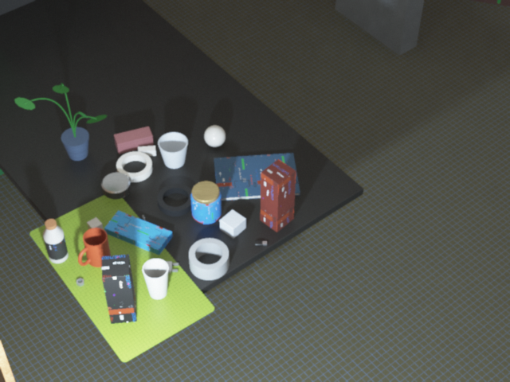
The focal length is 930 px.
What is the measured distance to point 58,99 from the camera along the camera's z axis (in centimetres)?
306.2

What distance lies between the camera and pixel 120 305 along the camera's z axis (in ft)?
7.922

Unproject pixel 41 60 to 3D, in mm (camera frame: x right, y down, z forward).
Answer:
(-732, -446, 3191)

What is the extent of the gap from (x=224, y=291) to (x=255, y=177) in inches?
28.84

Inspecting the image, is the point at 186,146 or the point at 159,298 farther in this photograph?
the point at 186,146

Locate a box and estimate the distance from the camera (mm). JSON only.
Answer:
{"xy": [277, 195], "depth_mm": 2567}

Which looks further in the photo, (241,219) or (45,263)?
(45,263)

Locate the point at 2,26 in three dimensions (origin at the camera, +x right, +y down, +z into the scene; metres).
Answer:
(-0.896, -0.585, 3.316)

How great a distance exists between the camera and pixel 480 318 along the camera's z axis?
3.335 metres

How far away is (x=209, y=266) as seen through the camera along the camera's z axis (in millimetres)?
2542

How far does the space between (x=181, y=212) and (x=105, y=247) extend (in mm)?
269

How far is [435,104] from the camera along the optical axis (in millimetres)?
4090

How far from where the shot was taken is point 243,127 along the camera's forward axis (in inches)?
117.10

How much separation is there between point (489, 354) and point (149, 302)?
1340 mm

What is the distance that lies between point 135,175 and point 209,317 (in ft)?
2.483

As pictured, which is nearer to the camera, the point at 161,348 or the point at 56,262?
the point at 56,262

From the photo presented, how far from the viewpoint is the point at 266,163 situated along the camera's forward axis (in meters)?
2.853

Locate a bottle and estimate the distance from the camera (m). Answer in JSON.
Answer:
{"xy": [55, 242], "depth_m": 2.538}

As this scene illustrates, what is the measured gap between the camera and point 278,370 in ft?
10.465
